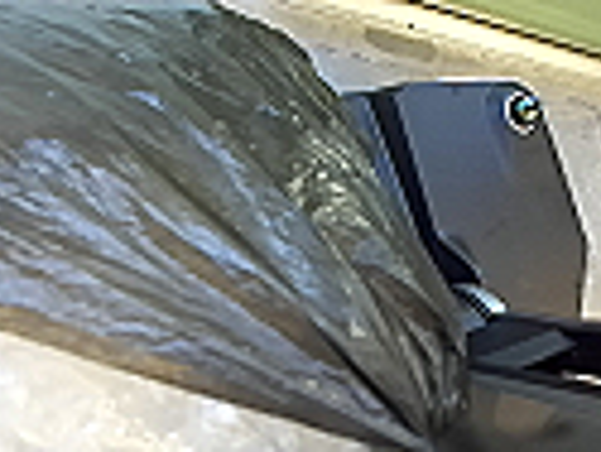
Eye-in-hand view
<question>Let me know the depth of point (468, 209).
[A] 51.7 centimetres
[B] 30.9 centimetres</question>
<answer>A</answer>
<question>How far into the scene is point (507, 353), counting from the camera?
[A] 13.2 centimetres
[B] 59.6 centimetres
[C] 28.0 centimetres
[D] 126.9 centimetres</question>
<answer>C</answer>
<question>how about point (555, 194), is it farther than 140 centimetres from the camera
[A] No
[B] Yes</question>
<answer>A</answer>
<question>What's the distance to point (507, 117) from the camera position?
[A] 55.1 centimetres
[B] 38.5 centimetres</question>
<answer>A</answer>
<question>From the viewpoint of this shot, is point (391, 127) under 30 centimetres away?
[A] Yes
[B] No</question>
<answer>B</answer>
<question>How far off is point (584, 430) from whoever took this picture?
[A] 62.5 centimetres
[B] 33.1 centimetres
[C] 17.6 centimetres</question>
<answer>C</answer>
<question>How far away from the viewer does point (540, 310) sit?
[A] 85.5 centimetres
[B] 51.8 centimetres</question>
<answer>B</answer>
